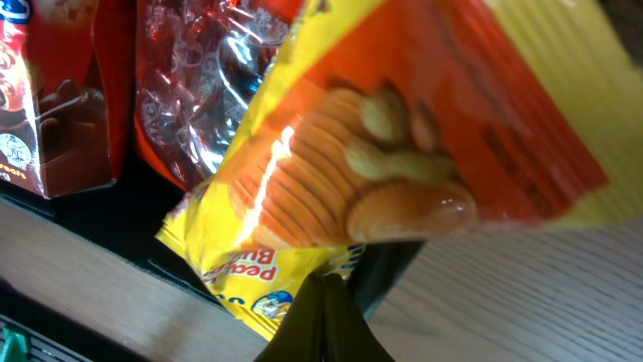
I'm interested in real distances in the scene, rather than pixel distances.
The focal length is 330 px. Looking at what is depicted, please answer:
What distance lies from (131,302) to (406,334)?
0.225 meters

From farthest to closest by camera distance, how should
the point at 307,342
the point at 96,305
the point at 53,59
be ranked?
1. the point at 96,305
2. the point at 53,59
3. the point at 307,342

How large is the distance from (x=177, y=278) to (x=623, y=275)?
205 mm

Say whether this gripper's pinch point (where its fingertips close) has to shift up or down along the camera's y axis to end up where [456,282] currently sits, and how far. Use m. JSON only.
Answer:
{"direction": "down", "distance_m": 0.024}

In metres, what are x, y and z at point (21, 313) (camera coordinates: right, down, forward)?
(-0.282, 0.127, 0.307)

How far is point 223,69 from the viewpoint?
0.332 feet

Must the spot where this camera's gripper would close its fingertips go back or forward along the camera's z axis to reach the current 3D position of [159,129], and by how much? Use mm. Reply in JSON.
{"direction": "forward", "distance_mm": 25}

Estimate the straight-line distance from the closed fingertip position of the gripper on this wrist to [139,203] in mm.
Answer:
88

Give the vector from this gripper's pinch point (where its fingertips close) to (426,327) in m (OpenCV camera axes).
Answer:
(0.068, 0.059, 0.110)

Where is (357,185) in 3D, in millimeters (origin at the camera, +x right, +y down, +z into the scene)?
(8, 1, 70)

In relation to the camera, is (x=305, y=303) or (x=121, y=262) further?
(x=121, y=262)

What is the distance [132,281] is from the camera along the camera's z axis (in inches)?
10.23

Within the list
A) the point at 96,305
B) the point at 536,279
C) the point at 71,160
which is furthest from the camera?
the point at 96,305

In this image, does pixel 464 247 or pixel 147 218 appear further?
pixel 464 247

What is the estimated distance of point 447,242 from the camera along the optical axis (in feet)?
0.576

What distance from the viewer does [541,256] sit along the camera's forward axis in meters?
0.165

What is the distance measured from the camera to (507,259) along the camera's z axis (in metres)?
0.171

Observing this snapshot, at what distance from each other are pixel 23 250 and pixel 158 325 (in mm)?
133

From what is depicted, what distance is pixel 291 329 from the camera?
0.063m

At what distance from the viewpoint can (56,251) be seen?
0.267 metres

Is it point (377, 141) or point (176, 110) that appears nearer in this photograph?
point (377, 141)

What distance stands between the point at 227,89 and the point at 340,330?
7.8cm

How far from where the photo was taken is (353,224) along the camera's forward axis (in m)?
0.072

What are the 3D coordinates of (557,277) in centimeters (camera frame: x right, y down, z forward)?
(12.4, 5.1, 16.8)

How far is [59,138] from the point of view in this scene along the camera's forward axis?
0.361ft

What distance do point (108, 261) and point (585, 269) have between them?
12.46 inches
